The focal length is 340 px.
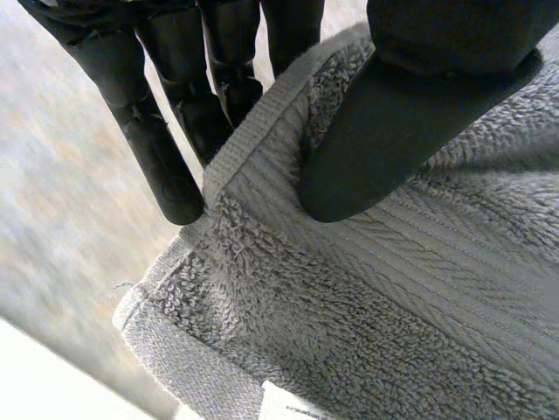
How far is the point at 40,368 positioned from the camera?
525mm

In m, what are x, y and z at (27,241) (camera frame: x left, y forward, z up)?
(0.414, 0.557, -0.048)

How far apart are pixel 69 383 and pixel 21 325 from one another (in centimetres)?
12.6

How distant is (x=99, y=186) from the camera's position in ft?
1.923

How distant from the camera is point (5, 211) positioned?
0.547 metres

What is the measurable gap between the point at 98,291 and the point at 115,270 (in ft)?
0.147

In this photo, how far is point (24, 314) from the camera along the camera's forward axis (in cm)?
55.6

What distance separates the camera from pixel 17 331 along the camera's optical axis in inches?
21.59

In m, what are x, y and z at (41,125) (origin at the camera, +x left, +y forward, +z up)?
(0.394, 0.561, 0.144)

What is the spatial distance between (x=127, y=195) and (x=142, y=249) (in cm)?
9.9

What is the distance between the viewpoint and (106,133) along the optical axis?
0.589 meters

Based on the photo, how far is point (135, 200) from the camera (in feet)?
1.980

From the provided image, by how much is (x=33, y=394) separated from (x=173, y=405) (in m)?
0.229

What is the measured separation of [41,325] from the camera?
563 mm

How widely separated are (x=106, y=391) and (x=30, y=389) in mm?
120

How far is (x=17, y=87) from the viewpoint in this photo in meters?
0.551

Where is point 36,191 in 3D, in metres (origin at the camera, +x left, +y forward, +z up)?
(0.402, 0.559, 0.036)

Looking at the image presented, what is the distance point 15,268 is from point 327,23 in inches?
28.74
